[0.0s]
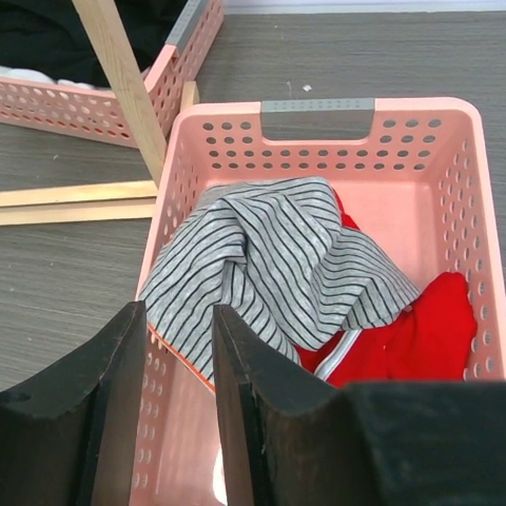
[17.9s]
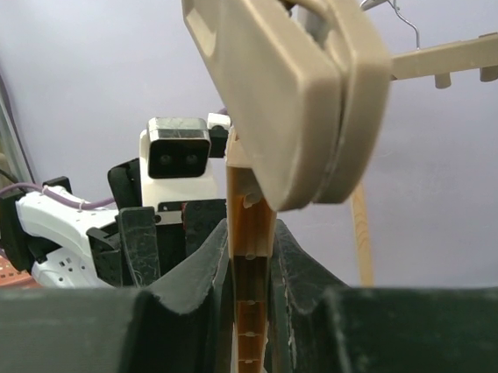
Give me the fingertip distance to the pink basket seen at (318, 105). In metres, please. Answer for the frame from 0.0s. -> The pink basket seen at (318, 105) is 0.241 metres away.
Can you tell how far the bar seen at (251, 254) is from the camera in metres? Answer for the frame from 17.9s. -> I'd say 0.107 metres.
